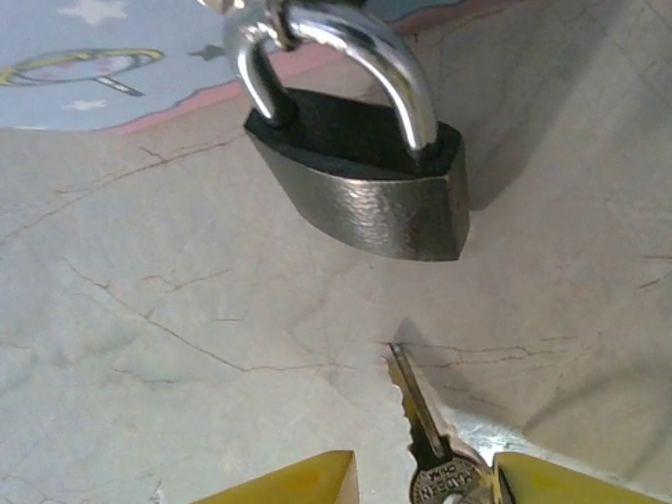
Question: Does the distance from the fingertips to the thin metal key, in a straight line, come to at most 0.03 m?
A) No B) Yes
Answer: B

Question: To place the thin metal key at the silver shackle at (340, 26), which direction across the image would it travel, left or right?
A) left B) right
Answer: A

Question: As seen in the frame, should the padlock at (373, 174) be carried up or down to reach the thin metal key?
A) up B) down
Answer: B

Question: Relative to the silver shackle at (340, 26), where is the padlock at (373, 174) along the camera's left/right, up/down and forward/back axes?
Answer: 0.002 m to the right, 0.012 m down, 0.017 m forward

